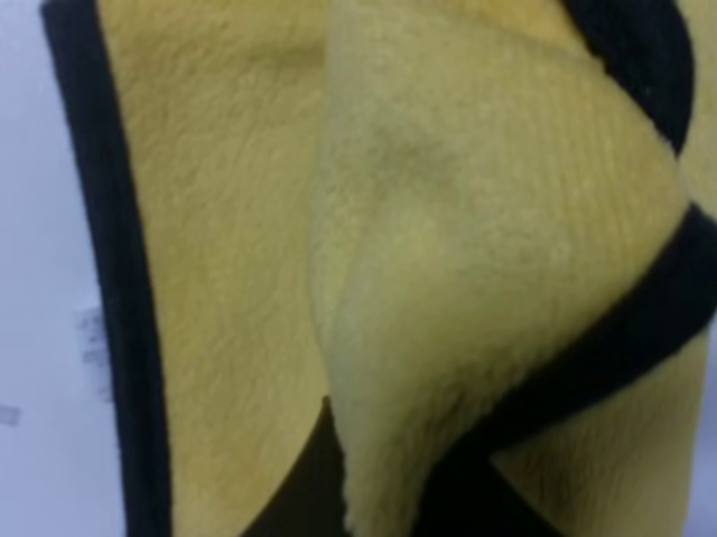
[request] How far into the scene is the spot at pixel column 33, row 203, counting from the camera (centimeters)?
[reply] ~14.9 cm.
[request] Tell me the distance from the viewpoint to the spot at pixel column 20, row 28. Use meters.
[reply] ~0.140 m.
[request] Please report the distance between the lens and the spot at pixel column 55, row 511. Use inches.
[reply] ~6.6 in.
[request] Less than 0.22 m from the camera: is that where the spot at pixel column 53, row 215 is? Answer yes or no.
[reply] Yes.
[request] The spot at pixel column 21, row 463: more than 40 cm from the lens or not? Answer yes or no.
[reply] No.
